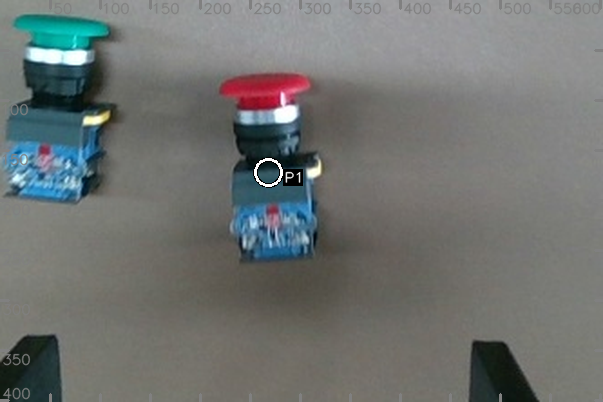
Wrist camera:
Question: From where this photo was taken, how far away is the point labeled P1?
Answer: Approx. 295mm.

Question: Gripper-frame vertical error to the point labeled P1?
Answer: 15mm up.

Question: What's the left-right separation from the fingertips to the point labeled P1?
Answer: 9mm to the left.

